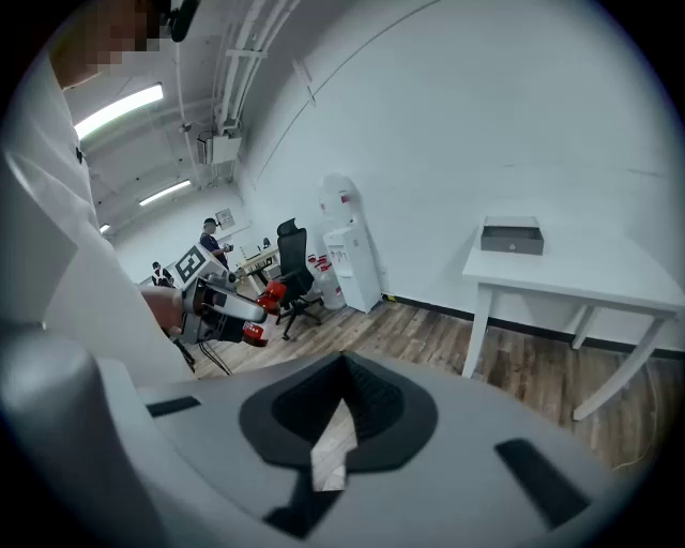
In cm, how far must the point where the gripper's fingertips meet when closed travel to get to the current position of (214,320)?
22.9

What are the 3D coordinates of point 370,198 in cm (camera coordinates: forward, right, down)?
(116.9, 21.0, -56.8)

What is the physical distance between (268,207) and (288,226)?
148.0cm

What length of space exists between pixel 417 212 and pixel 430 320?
82.2cm

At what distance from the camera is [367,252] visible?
1381 mm

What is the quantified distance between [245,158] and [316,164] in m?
2.335

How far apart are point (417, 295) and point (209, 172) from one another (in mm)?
4737

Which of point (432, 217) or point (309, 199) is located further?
point (309, 199)

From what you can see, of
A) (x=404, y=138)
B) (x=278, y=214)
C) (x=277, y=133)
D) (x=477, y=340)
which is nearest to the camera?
(x=477, y=340)

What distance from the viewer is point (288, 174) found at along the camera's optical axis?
1.783 meters

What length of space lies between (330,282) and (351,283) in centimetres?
26.0

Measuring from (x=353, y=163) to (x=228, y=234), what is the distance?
4.097 metres

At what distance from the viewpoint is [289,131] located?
140.5cm

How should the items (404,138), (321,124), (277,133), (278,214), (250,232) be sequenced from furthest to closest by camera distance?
(250,232), (278,214), (277,133), (321,124), (404,138)

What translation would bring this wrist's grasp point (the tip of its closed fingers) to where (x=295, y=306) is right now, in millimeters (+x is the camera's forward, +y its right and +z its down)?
(1457, -467, 288)

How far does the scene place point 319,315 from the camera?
168.8 cm

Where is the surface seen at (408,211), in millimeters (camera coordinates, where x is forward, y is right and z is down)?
(1015, 439, -414)

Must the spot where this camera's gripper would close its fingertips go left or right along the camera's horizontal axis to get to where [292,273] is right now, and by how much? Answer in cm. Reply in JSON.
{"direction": "left", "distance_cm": 46.2}

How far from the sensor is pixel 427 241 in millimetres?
1016

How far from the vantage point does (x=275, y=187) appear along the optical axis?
214.8 cm

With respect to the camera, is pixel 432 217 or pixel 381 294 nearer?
pixel 432 217

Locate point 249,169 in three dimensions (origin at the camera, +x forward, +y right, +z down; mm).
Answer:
(2567, -1807, -1992)

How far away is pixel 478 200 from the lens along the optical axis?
26.70 inches

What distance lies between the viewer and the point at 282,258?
5.337 ft

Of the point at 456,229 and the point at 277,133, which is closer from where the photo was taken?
the point at 456,229

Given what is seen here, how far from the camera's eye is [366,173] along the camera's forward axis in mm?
1089

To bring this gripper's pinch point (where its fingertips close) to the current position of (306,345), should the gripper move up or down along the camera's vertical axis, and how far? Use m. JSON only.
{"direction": "down", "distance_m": 0.593}
